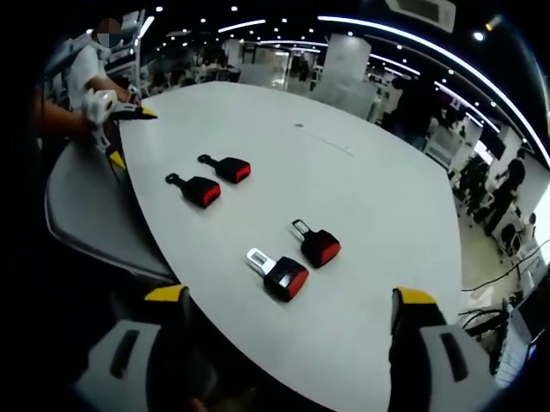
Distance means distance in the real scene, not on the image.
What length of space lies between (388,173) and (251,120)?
0.541 meters

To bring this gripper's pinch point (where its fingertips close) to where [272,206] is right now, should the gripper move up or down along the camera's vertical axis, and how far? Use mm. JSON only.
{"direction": "up", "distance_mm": 68}

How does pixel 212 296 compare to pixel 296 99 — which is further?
pixel 296 99

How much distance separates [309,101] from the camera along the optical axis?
104.5 centimetres

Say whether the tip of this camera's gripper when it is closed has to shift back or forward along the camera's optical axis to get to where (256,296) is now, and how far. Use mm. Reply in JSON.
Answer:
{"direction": "forward", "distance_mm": 97}

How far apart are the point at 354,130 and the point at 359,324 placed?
791 mm

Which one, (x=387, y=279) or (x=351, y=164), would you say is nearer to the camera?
(x=387, y=279)

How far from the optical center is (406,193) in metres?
0.449

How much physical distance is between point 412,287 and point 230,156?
50.5cm

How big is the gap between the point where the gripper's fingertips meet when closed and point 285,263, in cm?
10.9

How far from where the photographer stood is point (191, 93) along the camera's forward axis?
41.16 inches

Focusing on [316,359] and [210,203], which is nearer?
[316,359]

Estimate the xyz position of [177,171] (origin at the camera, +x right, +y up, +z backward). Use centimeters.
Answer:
(-25.1, 9.4, -38.1)

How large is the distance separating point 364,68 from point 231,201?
5701mm

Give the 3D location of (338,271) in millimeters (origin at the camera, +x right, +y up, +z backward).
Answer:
(89, -97, -263)

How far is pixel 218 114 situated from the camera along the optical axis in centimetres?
68.1

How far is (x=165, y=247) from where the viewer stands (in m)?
0.247

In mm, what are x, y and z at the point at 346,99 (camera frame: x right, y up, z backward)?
(548, 923, -1251)

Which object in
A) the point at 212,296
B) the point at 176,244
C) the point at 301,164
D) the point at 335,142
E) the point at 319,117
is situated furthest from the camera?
the point at 319,117

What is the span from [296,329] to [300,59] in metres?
5.838

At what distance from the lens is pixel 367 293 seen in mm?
239

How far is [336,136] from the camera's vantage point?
649 millimetres

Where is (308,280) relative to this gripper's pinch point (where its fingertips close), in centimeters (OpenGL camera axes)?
(3.5, -4.1, -12.3)

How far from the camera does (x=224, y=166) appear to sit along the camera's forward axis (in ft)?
1.197

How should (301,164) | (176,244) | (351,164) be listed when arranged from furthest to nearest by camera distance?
(351,164), (301,164), (176,244)

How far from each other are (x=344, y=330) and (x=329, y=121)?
0.839 metres

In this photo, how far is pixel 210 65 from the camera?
391.1 centimetres
